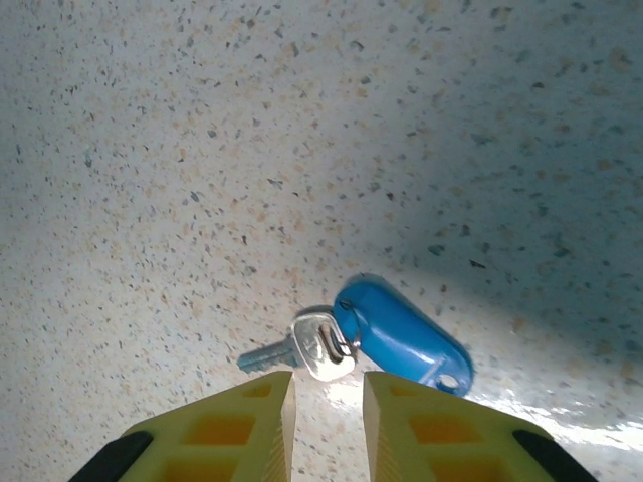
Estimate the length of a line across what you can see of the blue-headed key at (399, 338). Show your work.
Actual size: about 4.8 cm
Edges: (342, 290), (465, 393)
Size in the image = sqrt((465 - 342)^2 + (393 - 290)^2) = 160 px
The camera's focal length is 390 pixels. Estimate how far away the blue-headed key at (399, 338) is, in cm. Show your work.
Distance from the camera = focal length * actual size / size in the image = 390 * 4.8 / 160 = 11.7 cm
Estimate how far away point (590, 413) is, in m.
0.101
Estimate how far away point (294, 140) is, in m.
0.132
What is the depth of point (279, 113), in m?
0.133
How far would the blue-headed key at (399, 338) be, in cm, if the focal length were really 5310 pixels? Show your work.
Distance from the camera = focal length * actual size / size in the image = 5310 * 4.8 / 160 = 159.3 cm
